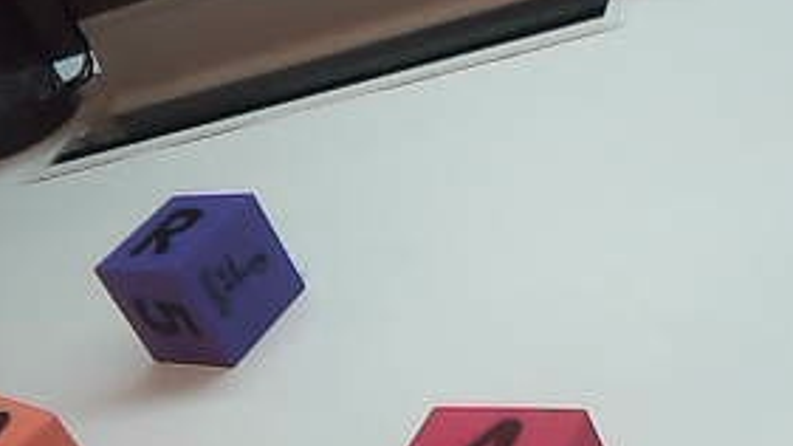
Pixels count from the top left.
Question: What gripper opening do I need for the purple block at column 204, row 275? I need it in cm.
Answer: 7.0 cm

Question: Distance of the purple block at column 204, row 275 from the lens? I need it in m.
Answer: 0.506 m

